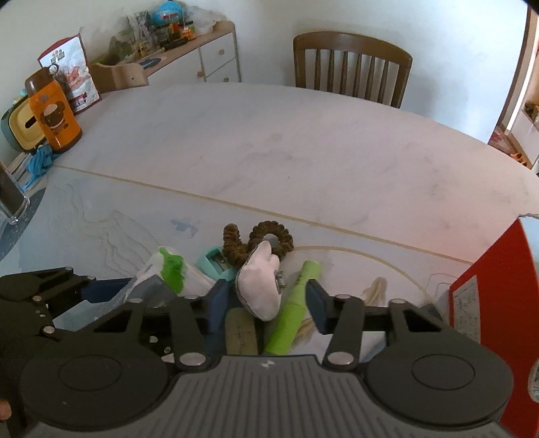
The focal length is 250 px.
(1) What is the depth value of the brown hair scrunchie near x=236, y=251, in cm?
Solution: 19.7 cm
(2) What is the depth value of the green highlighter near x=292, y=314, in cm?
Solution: 17.9 cm
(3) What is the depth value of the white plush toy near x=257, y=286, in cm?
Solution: 16.5 cm
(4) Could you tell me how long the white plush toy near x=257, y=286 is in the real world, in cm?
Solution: 5.2 cm
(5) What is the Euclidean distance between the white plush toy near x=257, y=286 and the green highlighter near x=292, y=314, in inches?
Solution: 1.5 in
